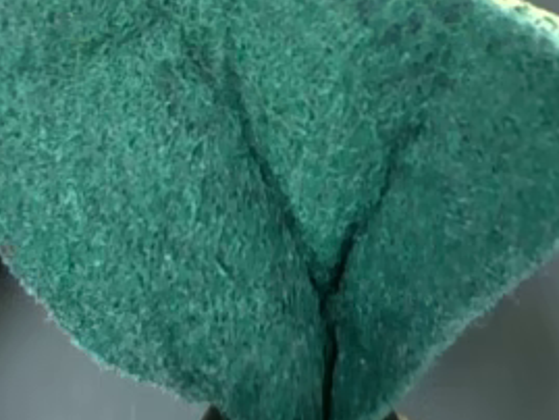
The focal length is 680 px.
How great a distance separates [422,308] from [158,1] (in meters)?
0.043

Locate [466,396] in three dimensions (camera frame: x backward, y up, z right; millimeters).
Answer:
(-193, -52, 53)

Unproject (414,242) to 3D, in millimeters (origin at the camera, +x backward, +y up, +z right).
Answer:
(-73, -3, 15)

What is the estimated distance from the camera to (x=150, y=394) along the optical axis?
0.611ft

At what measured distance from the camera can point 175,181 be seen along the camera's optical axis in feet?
0.247

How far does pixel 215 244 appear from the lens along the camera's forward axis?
0.076 metres

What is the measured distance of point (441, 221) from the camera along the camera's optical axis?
2.81 inches

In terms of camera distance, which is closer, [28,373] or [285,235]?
[285,235]

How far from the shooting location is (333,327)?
0.079 metres

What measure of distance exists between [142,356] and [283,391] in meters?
0.016

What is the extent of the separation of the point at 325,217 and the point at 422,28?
2.4cm

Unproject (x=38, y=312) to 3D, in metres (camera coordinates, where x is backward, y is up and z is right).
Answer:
(-0.183, -0.027, -0.064)

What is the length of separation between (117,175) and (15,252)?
15 mm

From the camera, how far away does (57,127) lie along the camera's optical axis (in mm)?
75

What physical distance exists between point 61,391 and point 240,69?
0.454 ft

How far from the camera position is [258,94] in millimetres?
74

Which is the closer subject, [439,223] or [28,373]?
[439,223]

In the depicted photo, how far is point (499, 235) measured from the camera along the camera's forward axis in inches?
2.68

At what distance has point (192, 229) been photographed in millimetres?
76

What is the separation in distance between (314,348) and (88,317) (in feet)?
0.085
